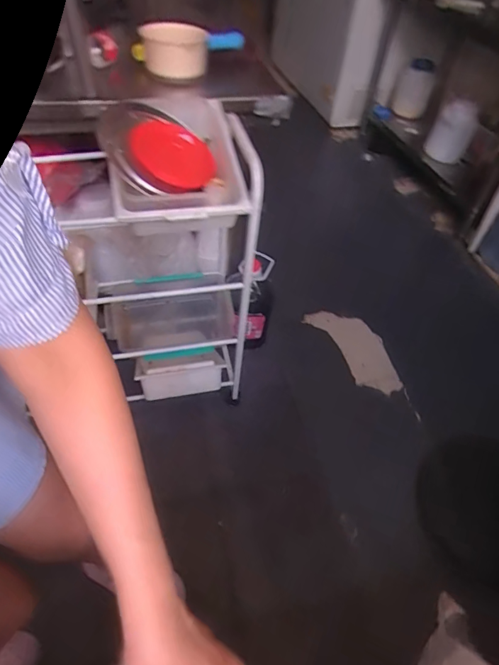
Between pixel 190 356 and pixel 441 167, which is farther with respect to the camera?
pixel 441 167

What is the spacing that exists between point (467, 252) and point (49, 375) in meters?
1.74

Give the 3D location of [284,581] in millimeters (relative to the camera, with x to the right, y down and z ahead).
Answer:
(81, 578, 985)

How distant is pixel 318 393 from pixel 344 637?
646 millimetres

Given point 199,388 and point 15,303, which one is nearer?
point 15,303

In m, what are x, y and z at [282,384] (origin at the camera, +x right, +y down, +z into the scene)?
(0.104, 0.165, 1.343)

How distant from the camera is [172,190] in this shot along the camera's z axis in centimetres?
75.5

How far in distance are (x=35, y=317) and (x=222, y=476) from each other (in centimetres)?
90.1

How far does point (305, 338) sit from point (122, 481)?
3.804ft

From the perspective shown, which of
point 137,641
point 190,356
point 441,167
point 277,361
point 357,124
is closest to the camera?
point 137,641

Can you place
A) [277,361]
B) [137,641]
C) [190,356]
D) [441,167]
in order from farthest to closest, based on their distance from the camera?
[441,167], [277,361], [190,356], [137,641]

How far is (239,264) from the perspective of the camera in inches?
47.28

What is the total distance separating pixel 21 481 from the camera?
1.838 ft

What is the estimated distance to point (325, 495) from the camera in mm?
1152

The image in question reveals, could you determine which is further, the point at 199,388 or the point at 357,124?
the point at 357,124

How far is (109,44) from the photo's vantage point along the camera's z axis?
0.93 metres

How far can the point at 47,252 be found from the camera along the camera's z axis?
30.0 cm

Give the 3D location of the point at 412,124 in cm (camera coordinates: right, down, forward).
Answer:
(74.4, -95.2, 194.4)

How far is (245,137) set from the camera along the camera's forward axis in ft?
2.62

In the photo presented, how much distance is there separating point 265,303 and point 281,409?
0.33 m

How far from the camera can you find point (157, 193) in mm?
740

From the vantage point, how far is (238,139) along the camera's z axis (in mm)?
817

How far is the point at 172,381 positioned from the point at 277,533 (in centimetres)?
46.2
